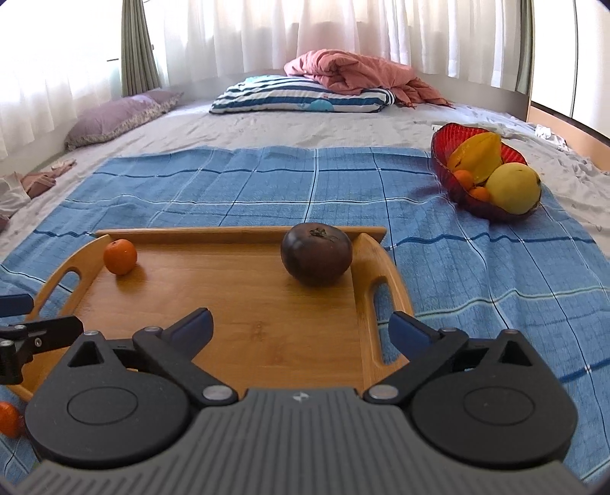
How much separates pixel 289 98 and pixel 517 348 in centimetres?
105.2

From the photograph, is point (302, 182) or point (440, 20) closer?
point (302, 182)

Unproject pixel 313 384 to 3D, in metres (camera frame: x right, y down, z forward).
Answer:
(0.009, 0.101, 0.186)

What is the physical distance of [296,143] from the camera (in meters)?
0.64

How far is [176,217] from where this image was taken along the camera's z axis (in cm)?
38.4

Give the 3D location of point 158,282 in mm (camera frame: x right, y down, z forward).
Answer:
(-151, 42, 270)

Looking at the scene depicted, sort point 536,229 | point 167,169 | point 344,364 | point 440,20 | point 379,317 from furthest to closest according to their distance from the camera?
point 440,20, point 167,169, point 536,229, point 379,317, point 344,364

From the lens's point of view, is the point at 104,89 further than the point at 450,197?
Yes

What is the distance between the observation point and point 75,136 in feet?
3.20

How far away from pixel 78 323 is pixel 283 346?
0.15m

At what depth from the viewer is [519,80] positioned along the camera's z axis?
109.5cm

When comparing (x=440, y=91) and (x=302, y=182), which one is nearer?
(x=302, y=182)

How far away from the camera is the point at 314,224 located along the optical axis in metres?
0.27

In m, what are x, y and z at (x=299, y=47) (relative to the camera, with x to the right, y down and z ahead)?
(-0.013, -1.042, 1.262)

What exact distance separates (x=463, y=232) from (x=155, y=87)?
174.7 centimetres

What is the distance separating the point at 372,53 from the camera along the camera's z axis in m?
1.25

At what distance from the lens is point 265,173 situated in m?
0.48

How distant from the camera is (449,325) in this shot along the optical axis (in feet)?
0.71

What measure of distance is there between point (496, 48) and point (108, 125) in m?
2.05

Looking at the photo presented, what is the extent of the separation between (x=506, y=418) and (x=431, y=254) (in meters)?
0.28

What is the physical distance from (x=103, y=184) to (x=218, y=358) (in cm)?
50.4

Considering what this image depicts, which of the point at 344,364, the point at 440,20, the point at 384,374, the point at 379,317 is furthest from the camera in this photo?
the point at 440,20

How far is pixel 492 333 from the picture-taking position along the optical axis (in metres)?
0.20
